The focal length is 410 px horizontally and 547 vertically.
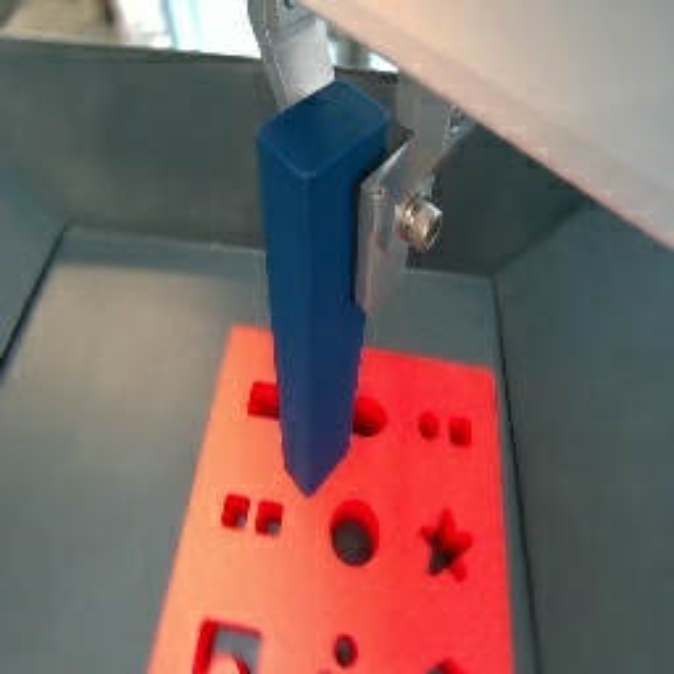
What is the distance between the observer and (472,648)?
0.27 metres

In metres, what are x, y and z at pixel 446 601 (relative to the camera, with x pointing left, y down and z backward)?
(-0.080, 0.136, -0.278)

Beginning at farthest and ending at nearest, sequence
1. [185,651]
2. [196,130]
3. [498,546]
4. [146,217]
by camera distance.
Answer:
[146,217] → [196,130] → [498,546] → [185,651]

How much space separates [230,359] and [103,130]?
226 mm

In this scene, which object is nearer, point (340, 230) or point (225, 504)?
point (340, 230)

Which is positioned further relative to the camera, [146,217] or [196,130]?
[146,217]

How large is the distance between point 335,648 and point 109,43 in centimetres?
41.7

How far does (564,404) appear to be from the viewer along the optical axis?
35.2cm

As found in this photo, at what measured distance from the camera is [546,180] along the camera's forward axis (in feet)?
1.29

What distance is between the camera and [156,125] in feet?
1.31

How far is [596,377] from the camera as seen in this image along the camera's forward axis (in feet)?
1.11

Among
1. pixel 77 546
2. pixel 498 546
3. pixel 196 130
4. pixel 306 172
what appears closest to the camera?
pixel 306 172

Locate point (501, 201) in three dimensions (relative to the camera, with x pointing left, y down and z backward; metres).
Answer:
(-0.173, -0.102, -0.410)

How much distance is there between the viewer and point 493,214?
41.9 centimetres

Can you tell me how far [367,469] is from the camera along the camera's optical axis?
0.32 meters

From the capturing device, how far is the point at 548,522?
332 mm

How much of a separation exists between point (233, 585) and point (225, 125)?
30.5cm

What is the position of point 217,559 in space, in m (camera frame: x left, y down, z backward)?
(0.078, 0.116, -0.285)

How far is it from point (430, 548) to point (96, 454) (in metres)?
0.29

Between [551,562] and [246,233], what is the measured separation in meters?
0.37

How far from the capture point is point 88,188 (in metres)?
0.44

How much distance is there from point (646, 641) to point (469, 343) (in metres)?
0.22

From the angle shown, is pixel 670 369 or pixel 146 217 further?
pixel 146 217
